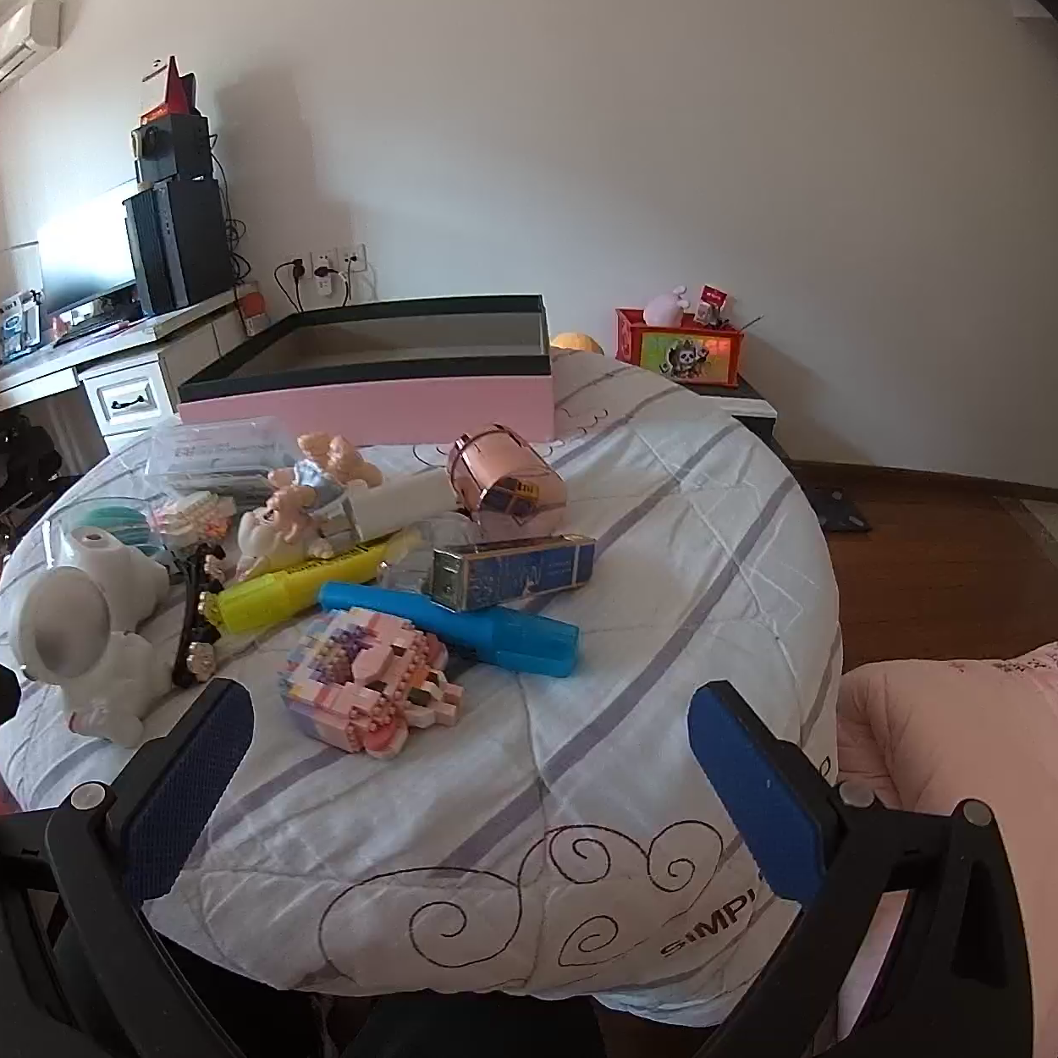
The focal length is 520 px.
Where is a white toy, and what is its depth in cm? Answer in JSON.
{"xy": [112, 677], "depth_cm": 15.8}
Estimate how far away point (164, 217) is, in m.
1.006
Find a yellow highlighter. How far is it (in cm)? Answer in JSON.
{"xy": [253, 605], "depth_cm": 21.0}
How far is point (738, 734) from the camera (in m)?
0.086
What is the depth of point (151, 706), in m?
0.174
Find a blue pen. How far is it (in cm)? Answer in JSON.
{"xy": [511, 639], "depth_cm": 18.3}
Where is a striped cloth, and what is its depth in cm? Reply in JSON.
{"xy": [549, 845], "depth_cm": 13.3}
